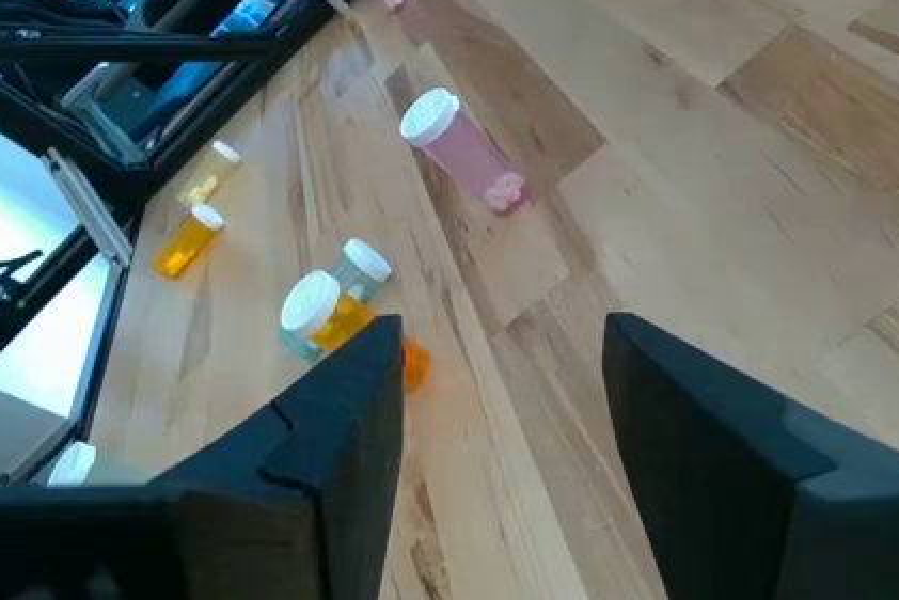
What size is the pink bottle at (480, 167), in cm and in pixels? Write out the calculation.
Real size ≈ 6.8 cm
Opposite edges: (415, 103), (518, 205)
Size in the image = sqrt((518 - 415)^2 + (205 - 103)^2) = 145 px
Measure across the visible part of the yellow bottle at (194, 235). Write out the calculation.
Real size ≈ 6.6 cm
Opposite edges: (165, 276), (213, 210)
Size in the image = sqrt((213 - 165)^2 + (276 - 210)^2) = 82 px
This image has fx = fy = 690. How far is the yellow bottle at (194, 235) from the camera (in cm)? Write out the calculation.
Distance = focal length * real size / size in the image = 690 * 6.6 / 82 = 55.5 cm
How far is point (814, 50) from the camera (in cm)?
25.3
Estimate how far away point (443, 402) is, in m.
0.28
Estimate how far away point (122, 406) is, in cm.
48.0
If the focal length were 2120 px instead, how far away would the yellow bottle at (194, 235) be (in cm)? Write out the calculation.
Distance = focal length * real size / size in the image = 2120 * 6.6 / 82 = 170.6 cm
